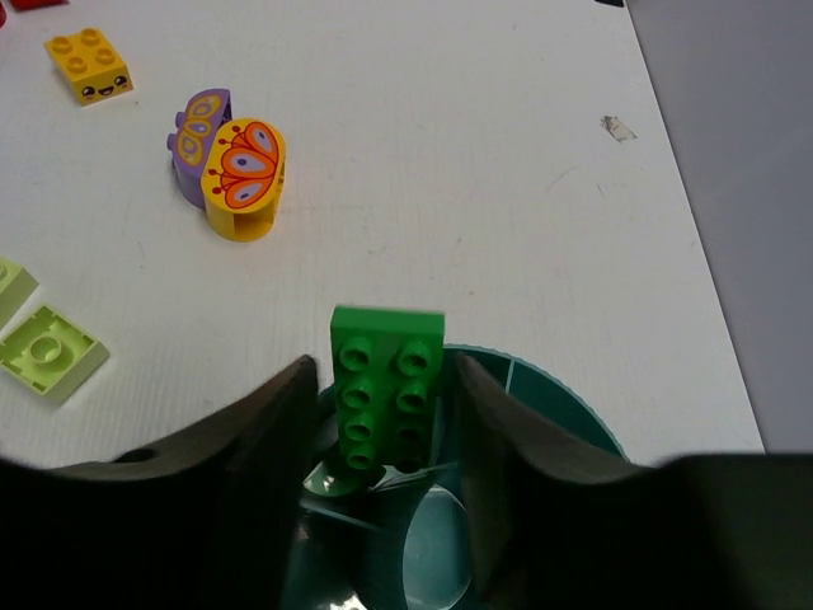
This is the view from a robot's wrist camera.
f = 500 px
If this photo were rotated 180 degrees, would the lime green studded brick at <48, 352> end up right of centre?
yes
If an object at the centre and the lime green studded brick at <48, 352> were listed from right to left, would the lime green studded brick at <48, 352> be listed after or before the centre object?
after
